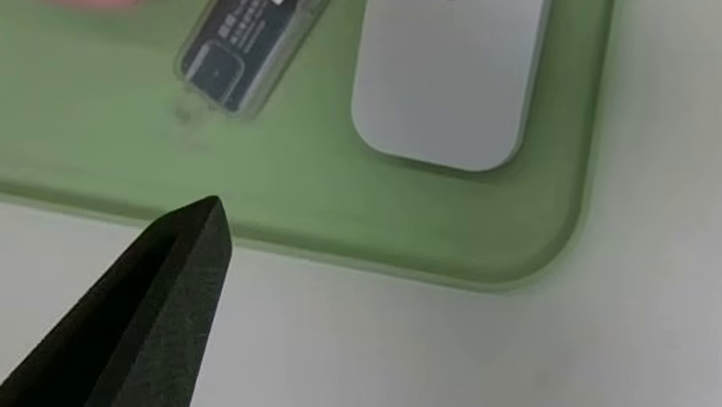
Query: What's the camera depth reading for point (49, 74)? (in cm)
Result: 39.9cm
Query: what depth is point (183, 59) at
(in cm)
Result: 36.1cm
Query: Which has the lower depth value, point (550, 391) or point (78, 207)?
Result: point (550, 391)
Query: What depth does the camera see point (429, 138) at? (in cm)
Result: 31.3cm
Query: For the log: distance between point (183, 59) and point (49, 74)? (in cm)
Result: 7.2cm
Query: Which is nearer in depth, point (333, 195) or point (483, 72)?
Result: point (483, 72)
